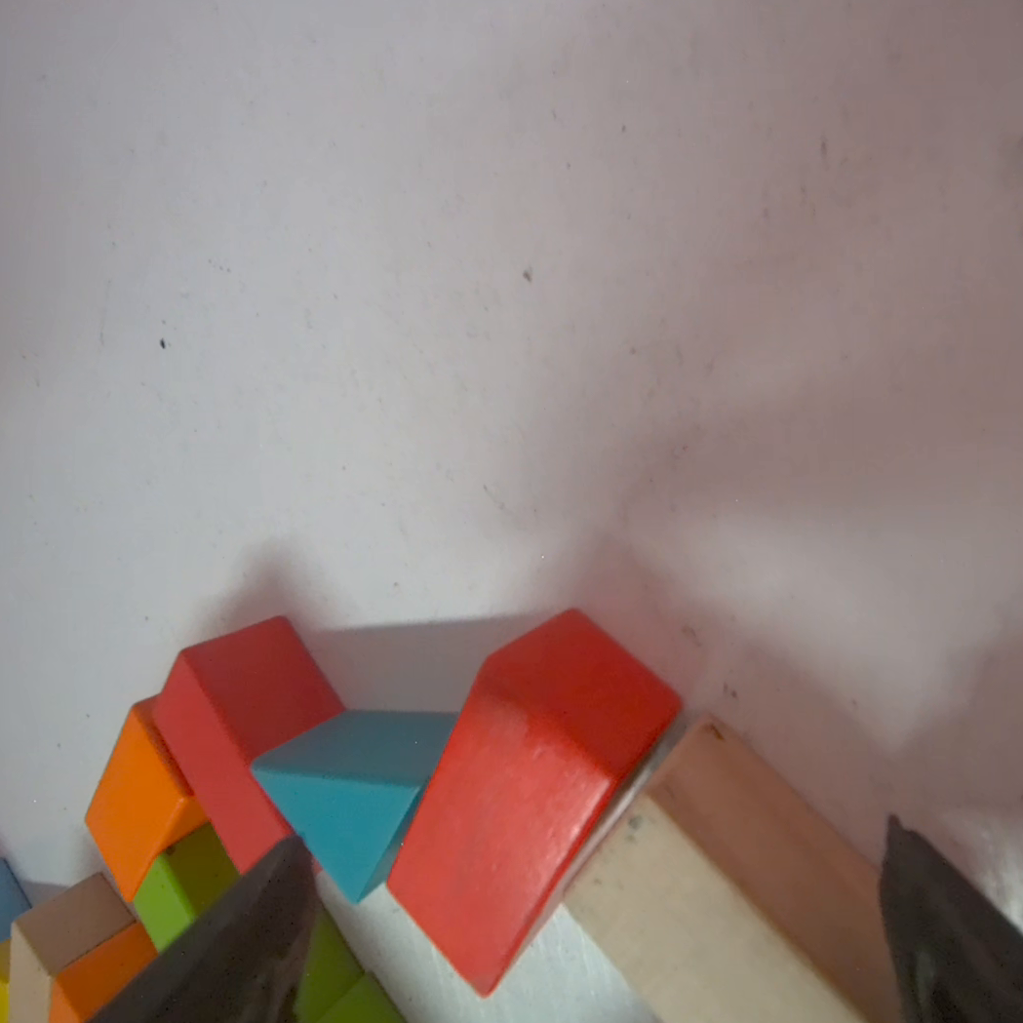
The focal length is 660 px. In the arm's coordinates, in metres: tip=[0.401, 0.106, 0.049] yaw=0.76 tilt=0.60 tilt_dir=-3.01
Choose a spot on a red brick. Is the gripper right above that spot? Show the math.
Red brick: at (540, 805)
Spot straight below the gripper: (647, 824)
Offset right in the image ≈ -0.020 m
Offset up in the image ≈ -0.003 m
Image right, in the arm's axes = (cos(yaw), sin(yaw)) = (cos(0.76), sin(0.76)) = (0.725, 0.689)
Image up, in the arm's axes = (-sin(yaw), cos(yaw)) = (-0.689, 0.725)
Move = offset right × image right + offset up × image up = -0.020 × (0.725, 0.689) + (-0.003) × (-0.689, 0.725) = (-0.012, -0.016) m
Target = tip + move = (0.401, 0.106) + (-0.012, -0.016) = (0.389, 0.090) m
Length of the move = √((-0.012)² + (-0.016)²) = 0.02000 m
Lined up (within 0.02 m)? 0.02000 ≥ 0.02, so no
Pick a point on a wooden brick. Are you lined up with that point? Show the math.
Wooden brick: at (723, 887)
Spot straight below the gripper: (647, 824)
Offset right in the image ≈ 0.013 m
Offset up in the image ≈ -0.005 m
Image right, in the arm's axes = (cos(yaw), sin(yaw)) = (cos(0.76), sin(0.76)) = (0.725, 0.689)
Image up, in the arm's axes = (-sin(yaw), cos(yaw)) = (-0.689, 0.725)
Move = offset right × image right + offset up × image up = 0.013 × (0.725, 0.689) + (-0.005) × (-0.689, 0.725) = (0.013, 0.005) m
Target = tip + move = (0.401, 0.106) + (0.013, 0.005) = (0.414, 0.111) m
Length of the move = √(0.013² + 0.005²) = 0.014 m
Lined up (within 0.02 m)? 0.014 < 0.02, so yes
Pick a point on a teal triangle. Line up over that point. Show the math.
Teal triangle: at (347, 784)
Spot straight below the gripper: (647, 824)
Offset right in the image ≈ -0.070 m
Offset up in the image ≈ -0.012 m (measured in the arm's xy plane; from this camera angle, the point appears above the landing spot)
Image right, in the arm's axes = (cos(yaw), sin(yaw)) = (cos(0.76), sin(0.76)) = (0.725, 0.689)
Image up, in the arm's axes = (-sin(yaw), cos(yaw)) = (-0.689, 0.725)
Move = offset right × image right + offset up × image up = -0.070 × (0.725, 0.689) + (-0.012) × (-0.689, 0.725) = (-0.042, -0.057) m
Target = tip + move = (0.401, 0.106) + (-0.042, -0.057) = (0.359, 0.049) m
Length of the move = √((-0.042)² + (-0.057)²) = 0.071 m
Lined up to begin with (within 0.02 m)? 0.071 ≥ 0.02, so no
